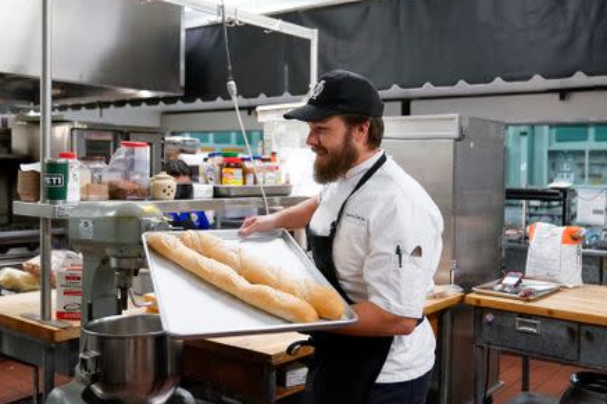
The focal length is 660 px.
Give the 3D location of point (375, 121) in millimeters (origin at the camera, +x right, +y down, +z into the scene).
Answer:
(221, -247, 2028)

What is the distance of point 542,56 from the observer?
417 cm

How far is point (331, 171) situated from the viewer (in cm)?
203

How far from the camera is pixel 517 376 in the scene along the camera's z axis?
5.05 meters

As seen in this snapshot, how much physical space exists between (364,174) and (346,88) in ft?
0.87

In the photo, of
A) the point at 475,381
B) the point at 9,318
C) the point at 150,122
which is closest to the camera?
the point at 9,318

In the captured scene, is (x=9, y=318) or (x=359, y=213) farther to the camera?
(x=9, y=318)

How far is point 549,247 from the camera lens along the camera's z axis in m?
3.90

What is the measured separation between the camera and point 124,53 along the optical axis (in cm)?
487

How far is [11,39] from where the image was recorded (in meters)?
4.23

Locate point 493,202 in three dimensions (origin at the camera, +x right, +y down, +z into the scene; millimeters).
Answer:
(1239, 0, 4313)

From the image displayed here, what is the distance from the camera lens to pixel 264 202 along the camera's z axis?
295 centimetres

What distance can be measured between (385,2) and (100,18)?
202 centimetres

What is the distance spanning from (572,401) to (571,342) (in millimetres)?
425

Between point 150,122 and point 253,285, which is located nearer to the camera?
point 253,285

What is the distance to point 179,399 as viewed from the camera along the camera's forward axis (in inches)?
80.0

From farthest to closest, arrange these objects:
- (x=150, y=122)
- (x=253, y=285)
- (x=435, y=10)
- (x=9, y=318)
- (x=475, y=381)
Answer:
(x=150, y=122)
(x=435, y=10)
(x=475, y=381)
(x=9, y=318)
(x=253, y=285)

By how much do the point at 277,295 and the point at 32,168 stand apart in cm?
147

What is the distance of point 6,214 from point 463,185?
4.37m

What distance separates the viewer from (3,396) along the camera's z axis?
14.4 feet

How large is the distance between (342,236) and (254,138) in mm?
5982

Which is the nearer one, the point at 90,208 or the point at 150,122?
the point at 90,208

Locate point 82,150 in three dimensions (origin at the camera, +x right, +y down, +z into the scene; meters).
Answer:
(-1.86, -0.43, 5.54)
